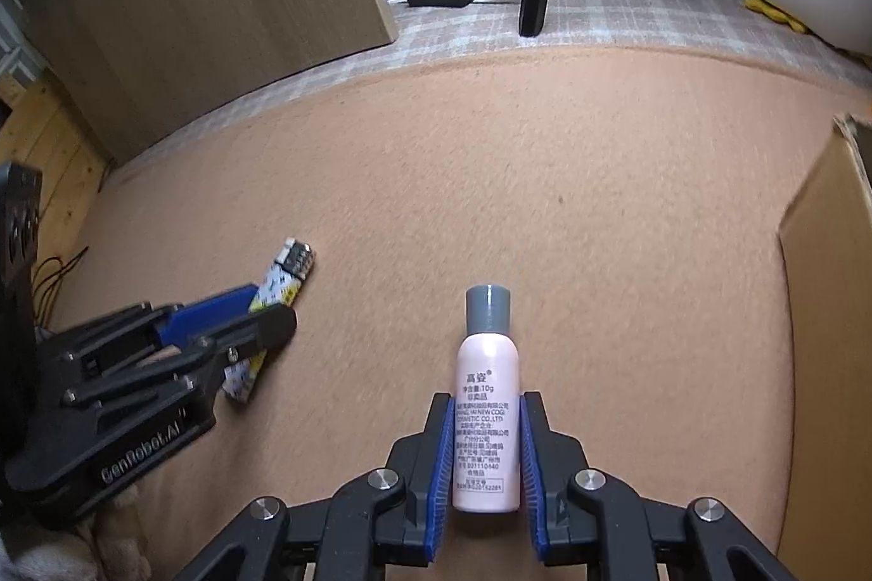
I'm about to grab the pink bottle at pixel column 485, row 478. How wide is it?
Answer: approximately 18 millimetres
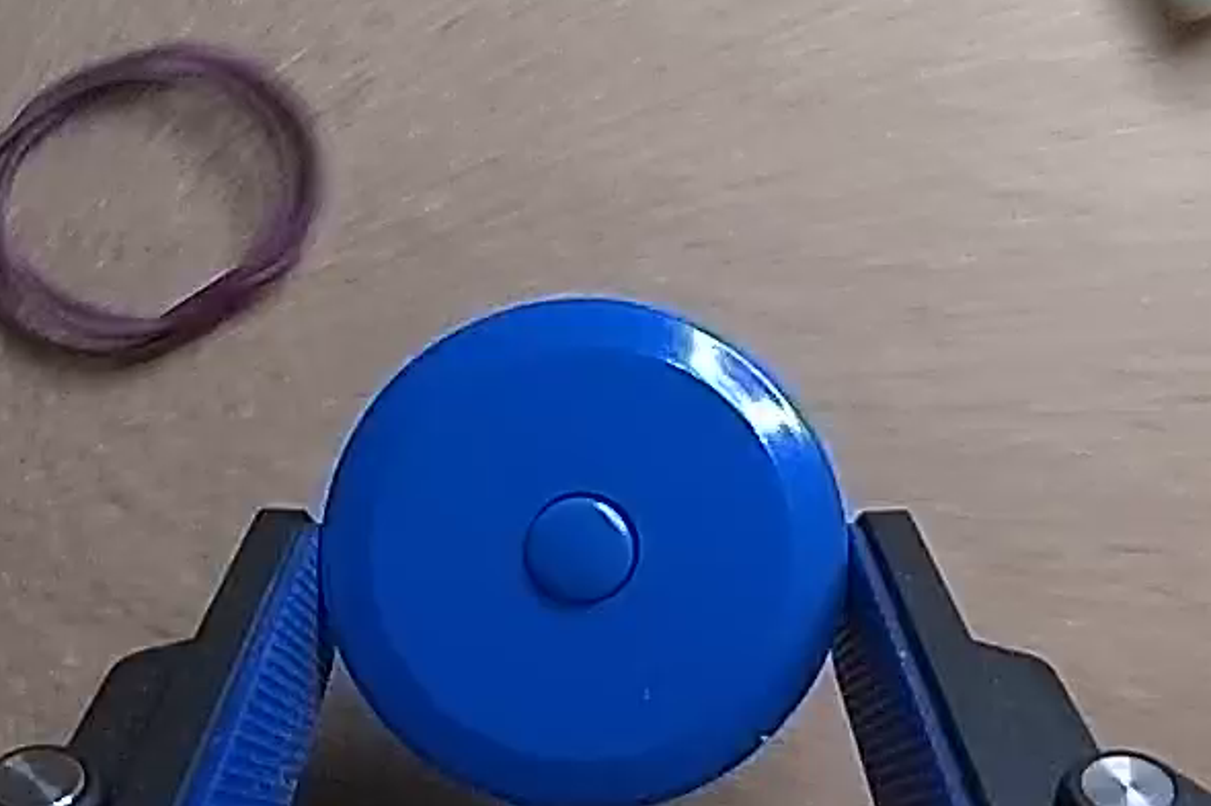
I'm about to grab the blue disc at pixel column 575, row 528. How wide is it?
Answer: approximately 48 millimetres
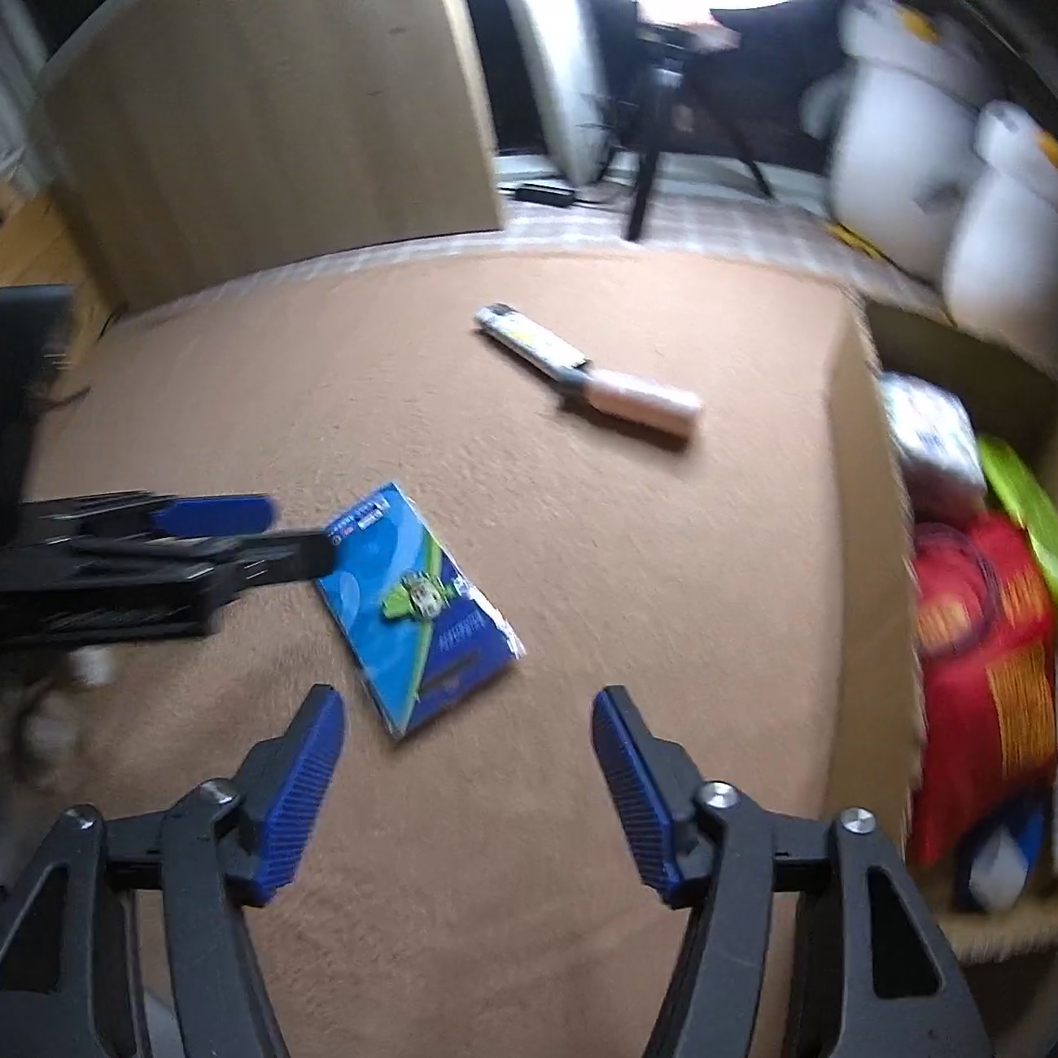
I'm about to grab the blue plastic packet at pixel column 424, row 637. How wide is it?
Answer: approximately 57 millimetres
